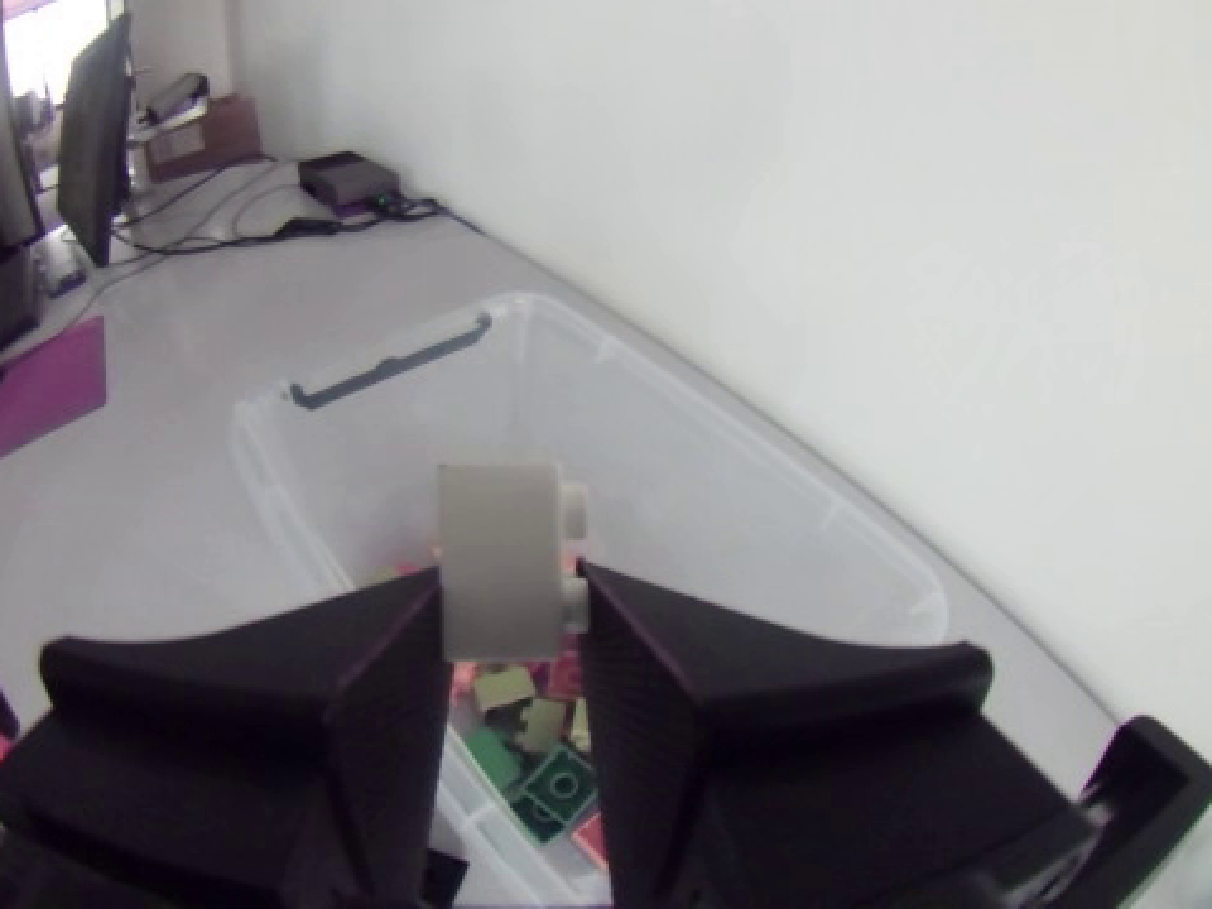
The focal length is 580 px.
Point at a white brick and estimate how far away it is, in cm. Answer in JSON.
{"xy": [506, 556], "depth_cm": 10.0}
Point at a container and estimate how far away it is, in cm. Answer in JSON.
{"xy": [753, 493], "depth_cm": 24.4}
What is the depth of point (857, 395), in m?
0.448
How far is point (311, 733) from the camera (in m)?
0.043
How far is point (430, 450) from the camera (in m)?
0.341
